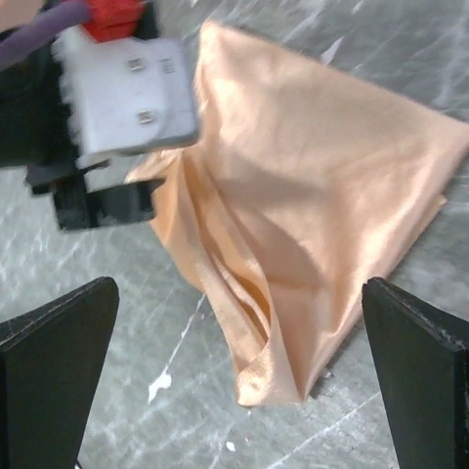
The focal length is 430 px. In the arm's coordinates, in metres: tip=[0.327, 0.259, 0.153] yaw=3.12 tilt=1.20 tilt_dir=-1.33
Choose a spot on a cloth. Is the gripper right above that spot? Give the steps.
Cloth: at (298, 200)
Where the gripper would land: (378, 309)
Error right in the image ≈ -0.051 m
Error up in the image ≈ 0.079 m
Image right, in the arm's axes = (cos(yaw), sin(yaw)) = (cos(3.12), sin(3.12)) = (-1.000, 0.022)
Image up, in the arm's axes = (-sin(yaw), cos(yaw)) = (-0.022, -1.000)
Move = error right * image right + error up * image up = -0.051 * (-1.000, 0.022) + 0.079 * (-0.022, -1.000) = (0.049, -0.080) m
Goal = tip + move = (0.327, 0.259) + (0.049, -0.080) = (0.376, 0.179) m
Distance to move = sqrt(0.049^2 + (-0.080)^2) = 0.094 m
Lined up (within 0.02 m)? 0.094 >= 0.02, so no
